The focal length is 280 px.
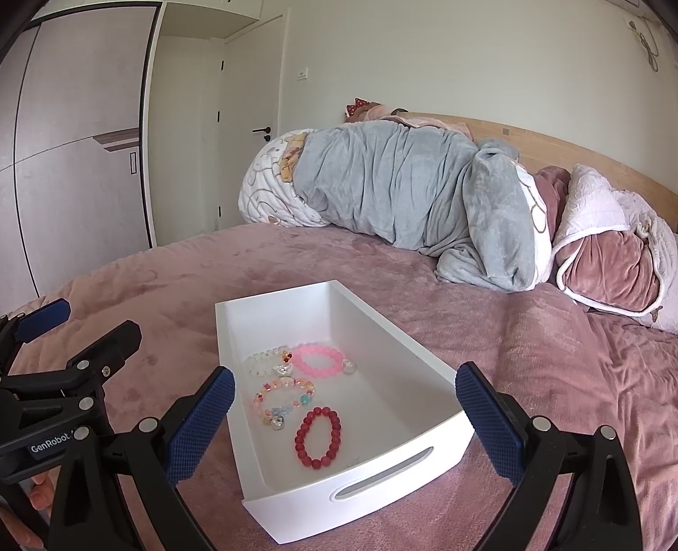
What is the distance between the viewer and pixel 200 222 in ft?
7.997

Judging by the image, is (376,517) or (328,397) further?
(328,397)

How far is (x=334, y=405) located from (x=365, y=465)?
17.7 cm

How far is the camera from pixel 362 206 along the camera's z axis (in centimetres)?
84.6

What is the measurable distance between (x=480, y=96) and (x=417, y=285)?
108.7 cm

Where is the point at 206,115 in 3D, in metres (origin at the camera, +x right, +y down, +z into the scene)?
(-1.245, -1.515, 2.044)

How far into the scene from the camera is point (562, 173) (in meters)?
0.644

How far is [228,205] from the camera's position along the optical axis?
2.405m

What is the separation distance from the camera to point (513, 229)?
51.3 centimetres

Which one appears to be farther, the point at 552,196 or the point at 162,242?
the point at 162,242

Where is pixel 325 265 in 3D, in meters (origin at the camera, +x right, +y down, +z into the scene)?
(-0.034, -0.026, 0.703)

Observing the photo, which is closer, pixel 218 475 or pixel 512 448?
pixel 512 448

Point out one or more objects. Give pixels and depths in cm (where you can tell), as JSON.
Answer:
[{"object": "rolled grey blanket", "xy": [403, 191], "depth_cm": 78.9}, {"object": "multicoloured bracelet", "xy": [283, 399]}, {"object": "red bracelet", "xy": [318, 438]}, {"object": "clear bead bracelet", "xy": [263, 360]}, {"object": "white box", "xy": [301, 503], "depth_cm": 12.4}, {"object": "pink bracelet", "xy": [317, 358]}]

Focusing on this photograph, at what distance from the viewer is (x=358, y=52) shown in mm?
1242

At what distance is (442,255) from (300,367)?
505 millimetres

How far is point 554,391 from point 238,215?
2509 millimetres

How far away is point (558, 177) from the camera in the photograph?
0.636m

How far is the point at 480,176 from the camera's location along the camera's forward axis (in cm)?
60.0
